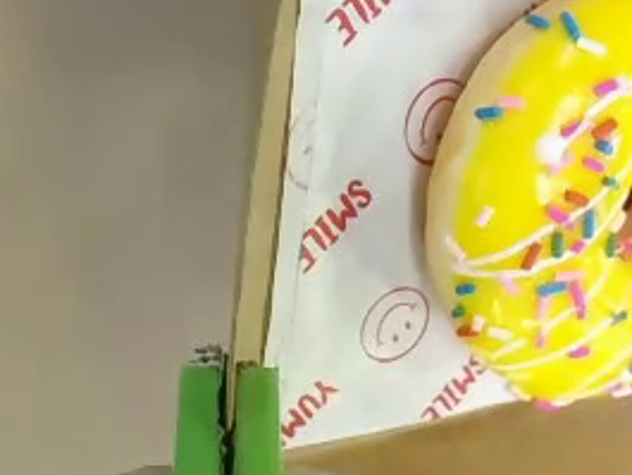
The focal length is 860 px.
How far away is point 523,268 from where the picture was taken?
15.5cm

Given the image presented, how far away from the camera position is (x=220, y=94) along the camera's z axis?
1.422 ft

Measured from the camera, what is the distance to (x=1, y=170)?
1.386 feet

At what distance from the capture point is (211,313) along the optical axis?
1.548 feet

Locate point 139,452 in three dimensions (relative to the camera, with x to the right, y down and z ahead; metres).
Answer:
(-0.101, 0.127, 0.490)

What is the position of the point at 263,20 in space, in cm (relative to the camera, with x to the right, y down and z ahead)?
(-2.5, -10.9, 42.5)

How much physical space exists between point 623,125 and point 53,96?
12.95 inches

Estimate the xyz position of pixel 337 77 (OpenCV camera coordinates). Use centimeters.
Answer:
(0.4, -2.8, 15.0)

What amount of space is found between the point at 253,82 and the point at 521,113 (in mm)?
303

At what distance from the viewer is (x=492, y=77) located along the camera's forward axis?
0.491 ft

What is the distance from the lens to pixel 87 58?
1.357 ft

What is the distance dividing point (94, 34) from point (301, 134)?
11.48 inches

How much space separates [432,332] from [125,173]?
28.2cm

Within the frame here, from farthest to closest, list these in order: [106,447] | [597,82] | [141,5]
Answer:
[106,447], [141,5], [597,82]

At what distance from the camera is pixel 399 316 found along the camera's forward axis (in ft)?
0.595

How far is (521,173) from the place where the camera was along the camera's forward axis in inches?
5.78

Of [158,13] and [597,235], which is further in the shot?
[158,13]

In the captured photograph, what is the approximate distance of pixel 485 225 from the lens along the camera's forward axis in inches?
5.96

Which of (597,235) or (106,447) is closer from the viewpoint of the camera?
(597,235)

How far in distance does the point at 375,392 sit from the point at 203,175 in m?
0.273

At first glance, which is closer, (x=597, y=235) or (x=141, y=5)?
(x=597, y=235)

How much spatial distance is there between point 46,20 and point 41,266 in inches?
5.13

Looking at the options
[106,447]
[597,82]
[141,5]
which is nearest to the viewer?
[597,82]
